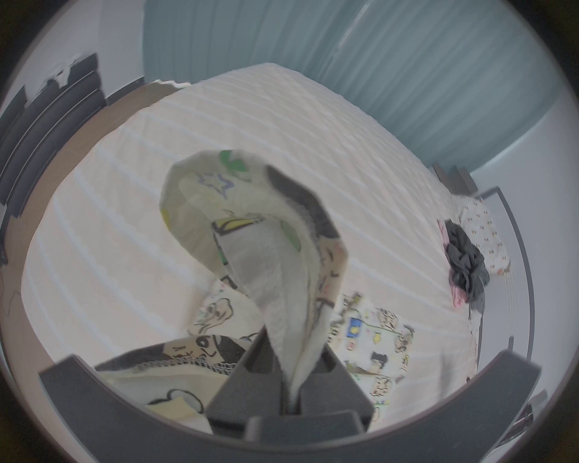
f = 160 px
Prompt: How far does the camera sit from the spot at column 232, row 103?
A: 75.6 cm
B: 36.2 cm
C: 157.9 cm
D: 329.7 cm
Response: B

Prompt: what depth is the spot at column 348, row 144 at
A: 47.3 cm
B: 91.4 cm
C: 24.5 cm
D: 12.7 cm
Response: A

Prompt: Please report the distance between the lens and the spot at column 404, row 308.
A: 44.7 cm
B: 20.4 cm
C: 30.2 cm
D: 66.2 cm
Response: C

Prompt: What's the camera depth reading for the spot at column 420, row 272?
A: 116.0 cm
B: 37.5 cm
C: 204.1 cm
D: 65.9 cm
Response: B

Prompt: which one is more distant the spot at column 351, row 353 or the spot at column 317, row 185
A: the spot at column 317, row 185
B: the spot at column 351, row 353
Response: A

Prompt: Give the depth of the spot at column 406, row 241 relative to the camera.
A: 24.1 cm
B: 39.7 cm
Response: B

